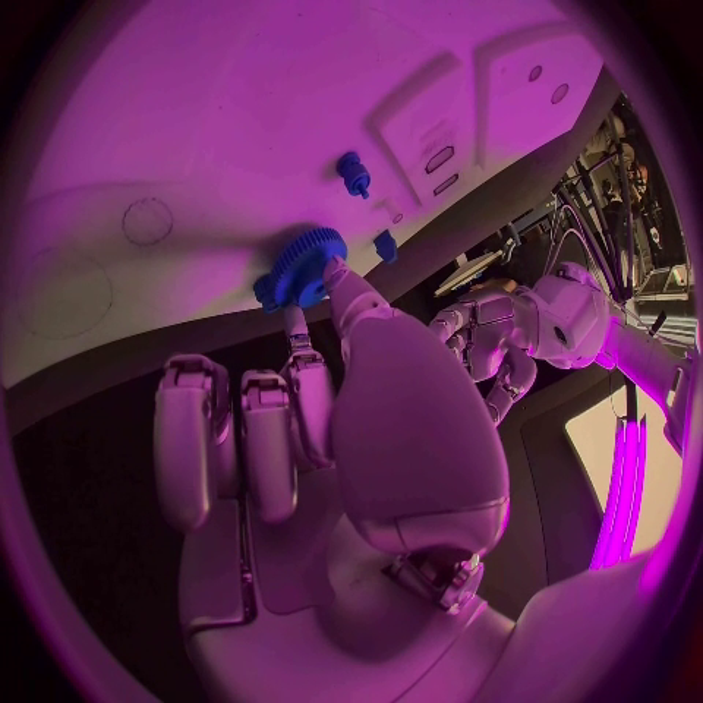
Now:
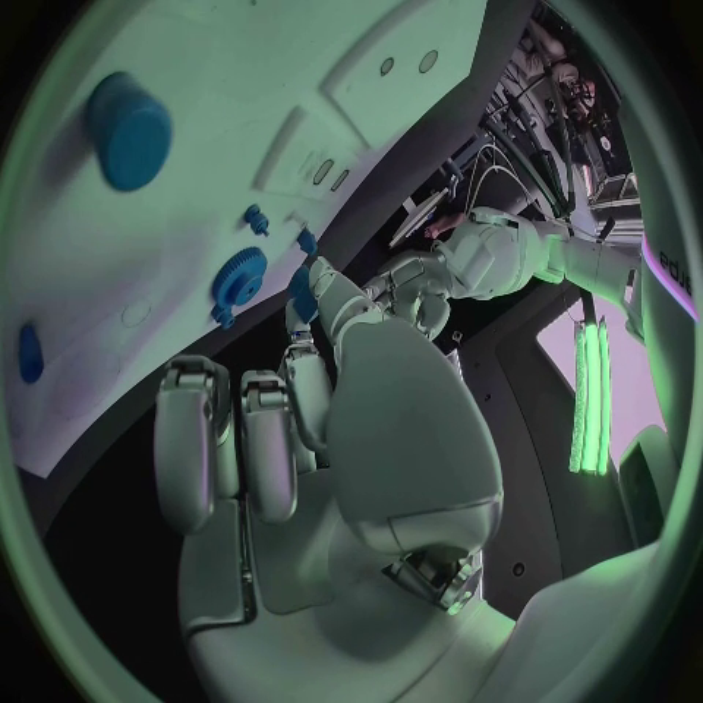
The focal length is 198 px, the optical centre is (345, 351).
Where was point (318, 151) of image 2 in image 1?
[449, 125]
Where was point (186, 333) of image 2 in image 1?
[216, 297]
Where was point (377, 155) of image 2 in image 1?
[481, 176]
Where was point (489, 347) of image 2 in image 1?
[514, 425]
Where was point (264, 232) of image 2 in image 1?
[362, 191]
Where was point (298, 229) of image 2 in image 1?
[385, 223]
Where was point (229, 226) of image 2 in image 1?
[317, 162]
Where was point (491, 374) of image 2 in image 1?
[512, 453]
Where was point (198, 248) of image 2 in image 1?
[267, 167]
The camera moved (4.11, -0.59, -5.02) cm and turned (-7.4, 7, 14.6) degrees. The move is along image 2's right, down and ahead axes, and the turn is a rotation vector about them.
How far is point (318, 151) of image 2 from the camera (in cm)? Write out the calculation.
Match in image 1: (449, 125)
Lens distortion: too large to triangulate
Depth by eye: about 11.7 cm
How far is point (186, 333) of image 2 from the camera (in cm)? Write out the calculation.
Match in image 1: (216, 297)
Lens distortion: too large to triangulate
Depth by eye: about 16.4 cm
